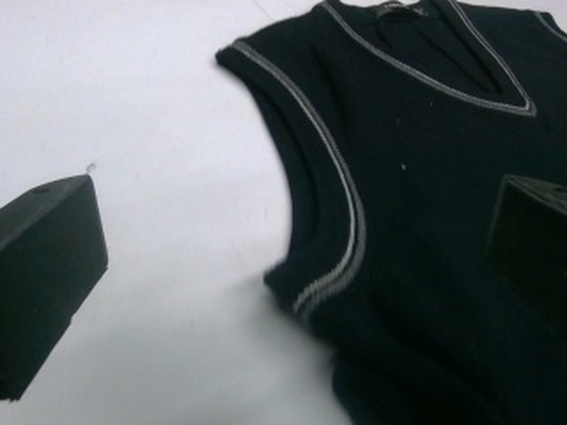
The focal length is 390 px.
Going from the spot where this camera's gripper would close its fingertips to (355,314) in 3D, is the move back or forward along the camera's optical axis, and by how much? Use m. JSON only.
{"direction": "forward", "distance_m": 0.050}

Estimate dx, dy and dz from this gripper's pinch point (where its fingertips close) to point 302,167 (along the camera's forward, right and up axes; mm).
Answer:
(101, 7, 20)

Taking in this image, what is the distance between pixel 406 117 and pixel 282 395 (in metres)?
0.193

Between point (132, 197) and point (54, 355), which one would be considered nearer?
point (54, 355)

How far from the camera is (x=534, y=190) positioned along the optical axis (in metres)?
0.077

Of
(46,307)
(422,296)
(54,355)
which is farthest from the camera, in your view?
(422,296)

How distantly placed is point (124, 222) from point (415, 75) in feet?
0.779

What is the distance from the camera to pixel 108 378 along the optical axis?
5.11 inches

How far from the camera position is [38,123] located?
19.4cm

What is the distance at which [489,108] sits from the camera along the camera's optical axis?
0.285 metres

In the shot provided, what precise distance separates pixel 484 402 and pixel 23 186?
21.0 cm

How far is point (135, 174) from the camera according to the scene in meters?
0.185

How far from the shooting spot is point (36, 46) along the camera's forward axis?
23.3 centimetres

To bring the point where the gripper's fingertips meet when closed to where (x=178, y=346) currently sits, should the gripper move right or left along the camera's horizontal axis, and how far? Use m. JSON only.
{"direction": "left", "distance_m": 0.042}

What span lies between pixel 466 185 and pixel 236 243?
14.2 cm

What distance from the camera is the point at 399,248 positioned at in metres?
0.185

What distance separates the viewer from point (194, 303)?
15.3 centimetres

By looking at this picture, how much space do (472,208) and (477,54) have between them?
0.192 m

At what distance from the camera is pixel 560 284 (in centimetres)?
7.0

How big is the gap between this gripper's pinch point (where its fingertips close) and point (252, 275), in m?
0.068

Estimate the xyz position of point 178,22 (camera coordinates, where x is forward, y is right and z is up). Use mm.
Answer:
(285, -79, 142)

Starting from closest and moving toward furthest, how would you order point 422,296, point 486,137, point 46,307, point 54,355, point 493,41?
point 46,307 → point 54,355 → point 422,296 → point 486,137 → point 493,41

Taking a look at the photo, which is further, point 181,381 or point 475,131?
point 475,131

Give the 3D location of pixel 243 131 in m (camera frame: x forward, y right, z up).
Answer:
(0.220, -0.023, 0.046)

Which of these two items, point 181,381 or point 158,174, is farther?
point 158,174

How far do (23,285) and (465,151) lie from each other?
0.813 feet

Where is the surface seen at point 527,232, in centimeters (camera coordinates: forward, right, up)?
(7.6, 4.8, -0.4)
